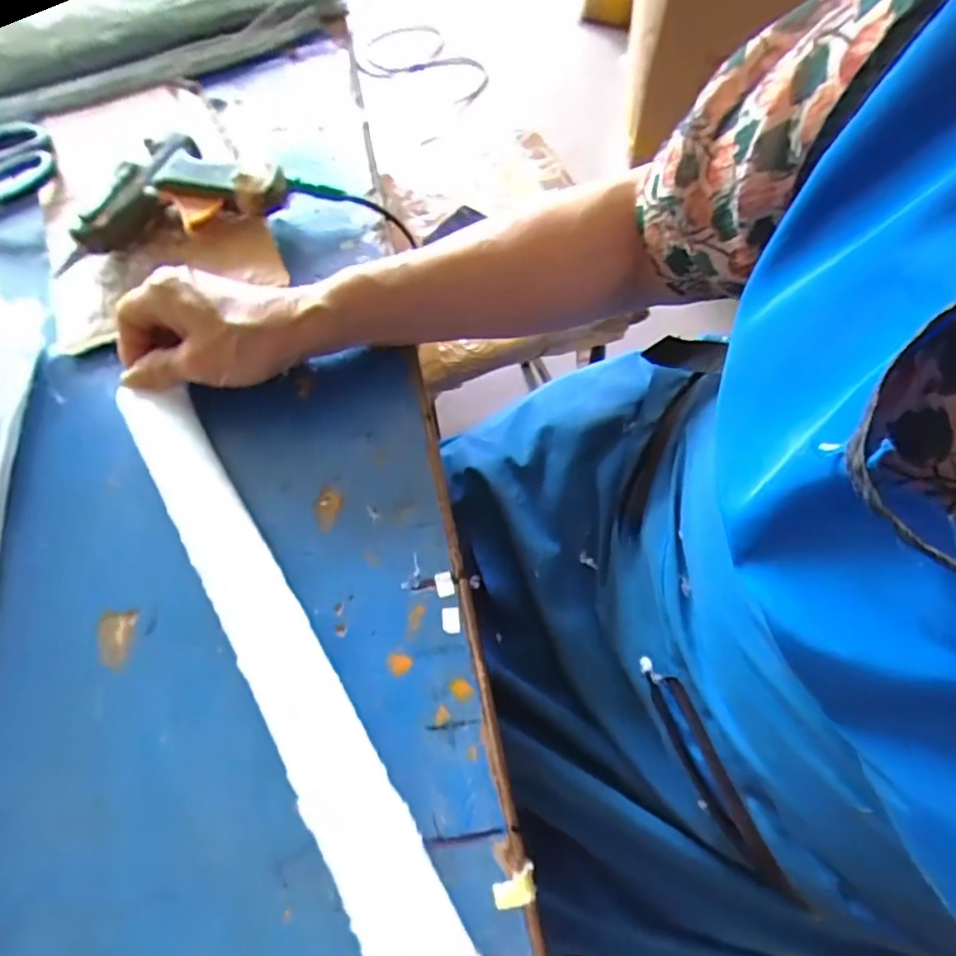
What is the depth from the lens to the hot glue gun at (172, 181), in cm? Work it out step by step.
Edge pixels: (69, 233), (288, 181)
True size parallel to the image plane ≈ 15.9 cm
Size in the image = √((288 − 69)² + (233 − 181)²) = 225 px
Focal length ≈ 570 px
Distance from the camera = focal length × true size / size in the image = 570 × 15.9 / 225 = 40.3 cm
